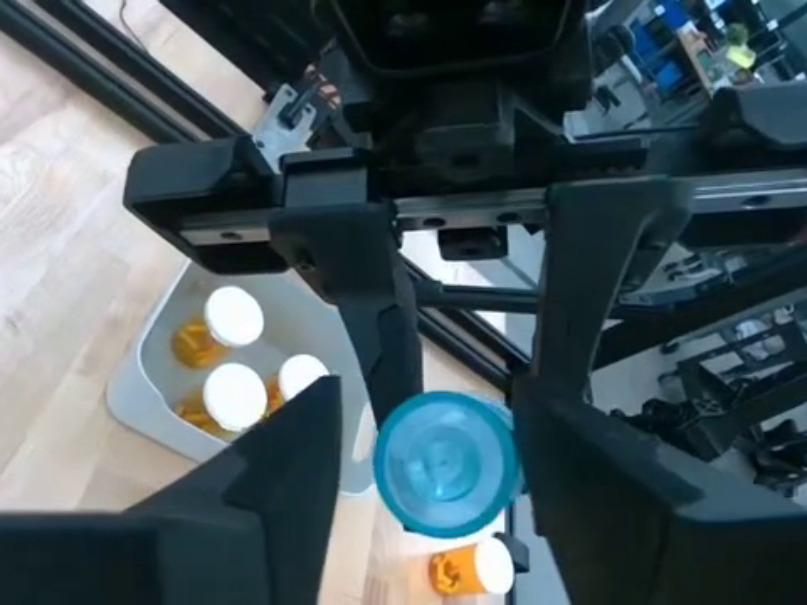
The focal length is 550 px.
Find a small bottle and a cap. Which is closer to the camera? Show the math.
Small bottle: pixel (229, 326), depth ≈ 38.7 cm
Cap: pixel (495, 565), depth ≈ 47.4 cm
Depths: 38.7 < 47.4
Answer: small bottle
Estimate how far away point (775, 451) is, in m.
3.16
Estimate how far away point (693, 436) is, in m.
0.76
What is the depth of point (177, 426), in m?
0.35
